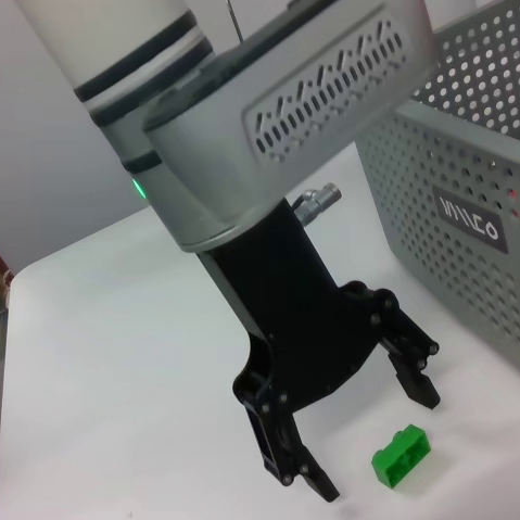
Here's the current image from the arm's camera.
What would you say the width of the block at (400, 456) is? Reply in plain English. The block at (400, 456) has a width of 0.018 m.
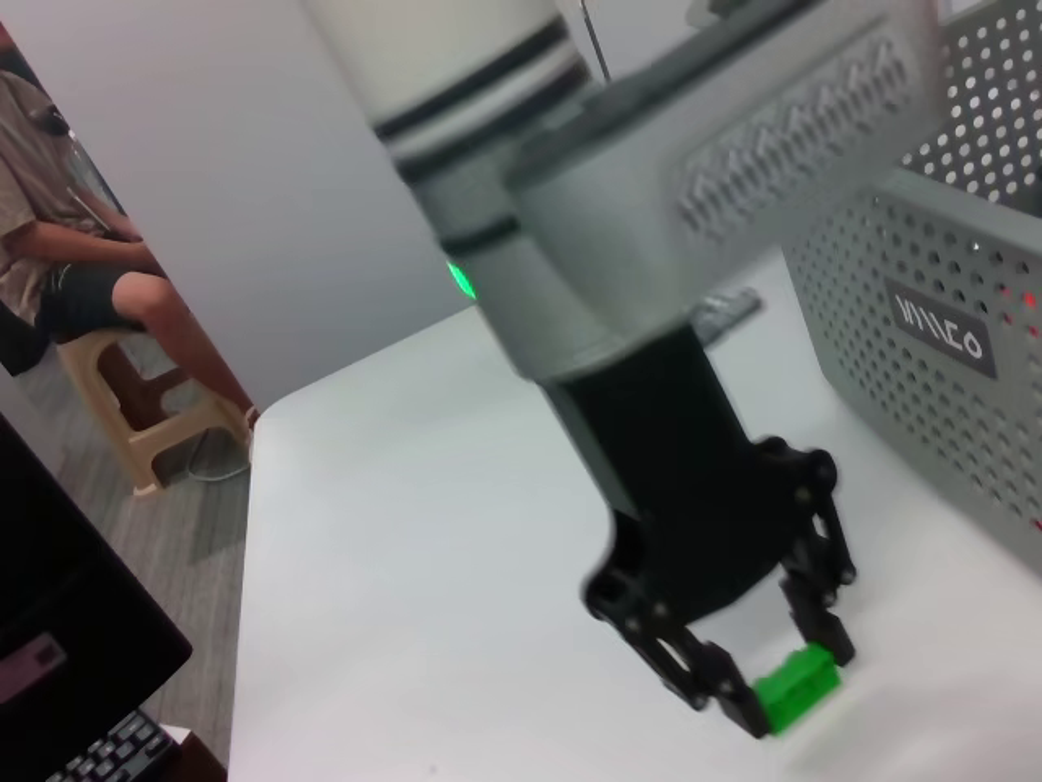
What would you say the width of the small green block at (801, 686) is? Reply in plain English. The small green block at (801, 686) has a width of 0.017 m.
